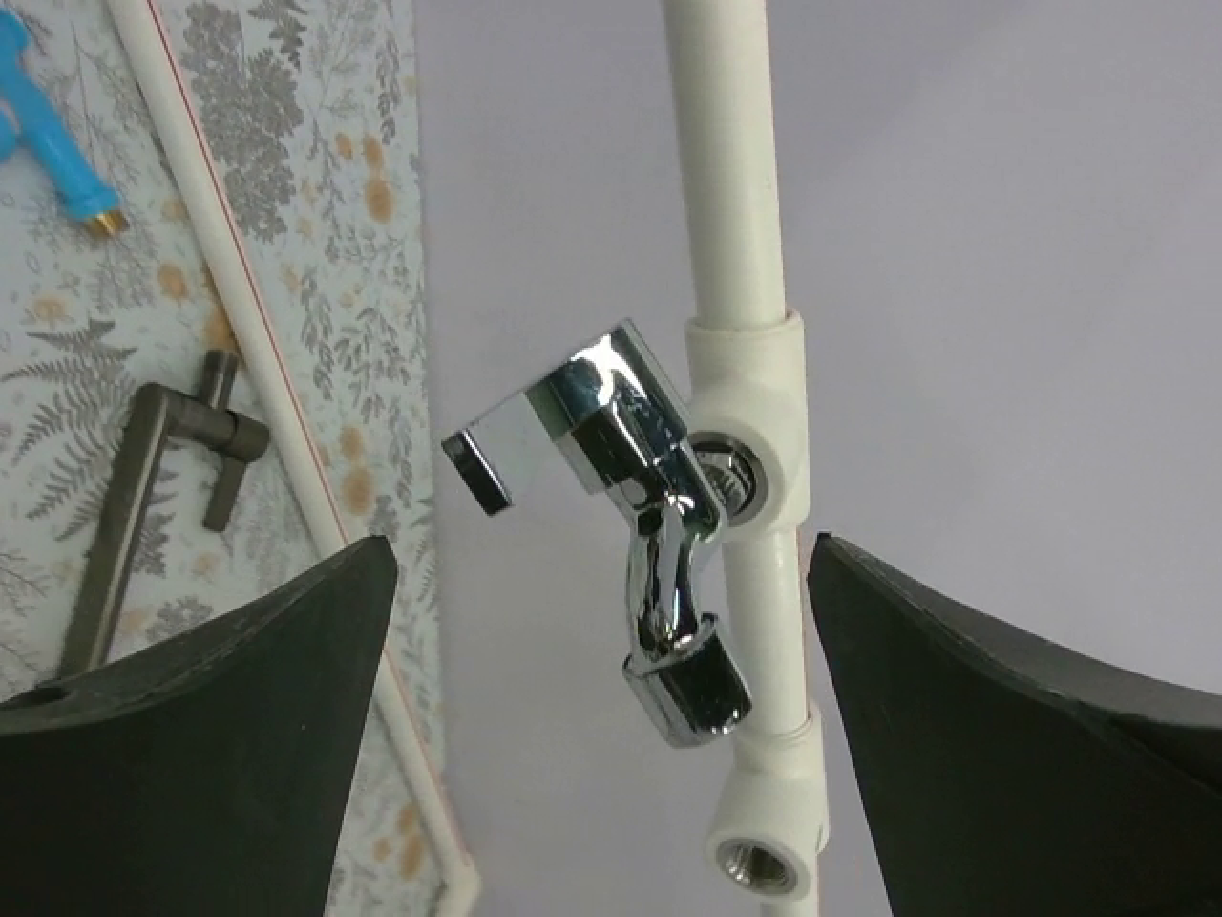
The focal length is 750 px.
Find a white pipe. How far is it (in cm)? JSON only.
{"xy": [715, 37], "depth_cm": 17.7}
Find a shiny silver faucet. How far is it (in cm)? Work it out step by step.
Location: (608, 409)
Opposite edges: (534, 382), (749, 698)
Size in pixels = sqrt((749 - 534)**2 + (698 - 382)**2) = 382 px
Real size ~ 7.4 cm
Distance from the camera = focal length * real size / size in pixels = 750 * 7.4 / 382 = 14.5 cm
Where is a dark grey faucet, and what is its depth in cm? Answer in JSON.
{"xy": [163, 411], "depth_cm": 43.4}
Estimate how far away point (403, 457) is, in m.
0.696
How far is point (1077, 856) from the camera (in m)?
0.068
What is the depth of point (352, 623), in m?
0.126
